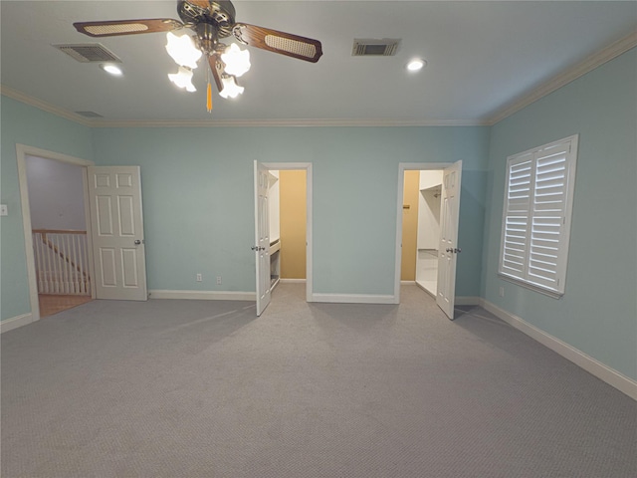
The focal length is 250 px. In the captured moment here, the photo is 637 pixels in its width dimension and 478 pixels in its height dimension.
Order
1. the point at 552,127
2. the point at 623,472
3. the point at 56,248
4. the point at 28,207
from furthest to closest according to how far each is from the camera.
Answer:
the point at 56,248
the point at 28,207
the point at 552,127
the point at 623,472

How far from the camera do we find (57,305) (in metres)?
3.81

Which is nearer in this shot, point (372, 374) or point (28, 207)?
point (372, 374)

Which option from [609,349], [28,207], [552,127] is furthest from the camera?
[28,207]

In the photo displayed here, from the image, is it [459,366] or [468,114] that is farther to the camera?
[468,114]

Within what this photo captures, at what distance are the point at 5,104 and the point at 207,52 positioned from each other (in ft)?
10.3

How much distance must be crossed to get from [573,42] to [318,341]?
339cm

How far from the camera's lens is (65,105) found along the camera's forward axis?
3248 millimetres

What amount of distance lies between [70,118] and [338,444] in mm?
5063

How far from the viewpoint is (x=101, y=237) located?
3.96 meters

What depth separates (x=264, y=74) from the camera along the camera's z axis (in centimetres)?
247

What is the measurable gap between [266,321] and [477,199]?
3.46m

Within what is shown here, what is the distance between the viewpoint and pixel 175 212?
3973 millimetres

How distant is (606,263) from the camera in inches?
82.7

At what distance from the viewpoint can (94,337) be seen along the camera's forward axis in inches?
110

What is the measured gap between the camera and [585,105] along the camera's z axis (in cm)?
229

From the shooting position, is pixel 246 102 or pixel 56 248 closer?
pixel 246 102

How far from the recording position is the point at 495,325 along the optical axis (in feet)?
10.3

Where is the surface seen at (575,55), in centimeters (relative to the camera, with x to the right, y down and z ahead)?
(218, -155, 214)

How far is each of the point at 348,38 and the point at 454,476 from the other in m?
2.90

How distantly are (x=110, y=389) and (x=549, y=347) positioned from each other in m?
4.02

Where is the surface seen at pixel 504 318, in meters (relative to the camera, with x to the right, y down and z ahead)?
(2.39, 1.02, 3.26)

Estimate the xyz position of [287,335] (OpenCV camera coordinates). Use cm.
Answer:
(-36, 109, 288)
